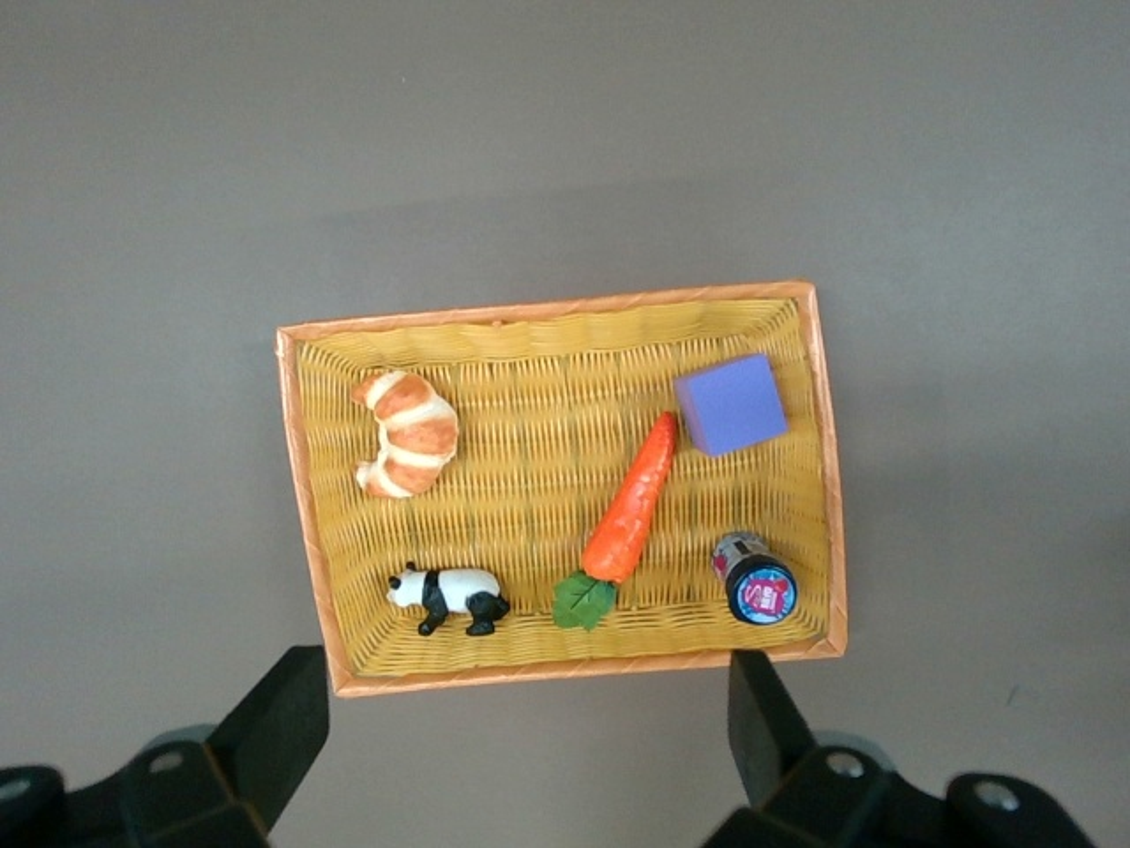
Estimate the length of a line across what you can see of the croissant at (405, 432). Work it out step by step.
Actual size ≈ 9.5 cm
Edge pixels: (403, 371), (408, 494)
Size in pixels = √((408 − 403)² + (494 − 371)²) = 123 px
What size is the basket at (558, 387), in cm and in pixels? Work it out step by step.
Actual size ≈ 39.7 cm
Edge pixels: (300, 512), (837, 465)
Size in pixels = √((837 − 300)² + (512 − 465)²) = 539 px
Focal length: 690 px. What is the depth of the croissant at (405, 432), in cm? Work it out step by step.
Depth = focal length × actual size ÷ size in pixels = 690 × 9.5 ÷ 123 = 53.3 cm
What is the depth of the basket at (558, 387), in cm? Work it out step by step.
Depth = focal length × actual size ÷ size in pixels = 690 × 39.7 ÷ 539 = 50.8 cm
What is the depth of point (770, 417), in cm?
49.6
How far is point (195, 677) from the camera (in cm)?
58.3
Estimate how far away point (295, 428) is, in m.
0.503
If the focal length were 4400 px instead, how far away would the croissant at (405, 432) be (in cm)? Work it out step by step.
Depth = focal length × actual size ÷ size in pixels = 4400 × 9.5 ÷ 123 = 339.8 cm
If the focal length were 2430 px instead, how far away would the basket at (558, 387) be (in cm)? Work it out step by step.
Depth = focal length × actual size ÷ size in pixels = 2430 × 39.7 ÷ 539 = 179.0 cm
